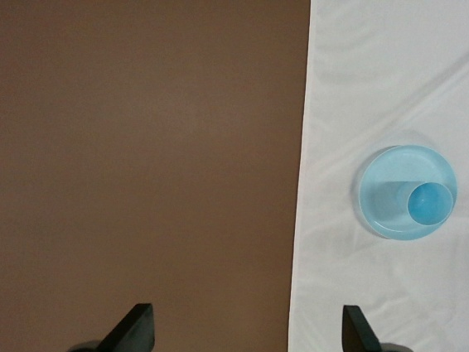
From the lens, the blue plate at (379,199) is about 62.3 cm away.
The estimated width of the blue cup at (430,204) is 7.5 cm.
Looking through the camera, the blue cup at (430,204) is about 58.4 cm away.
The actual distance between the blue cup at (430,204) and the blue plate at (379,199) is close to 8.9 cm.
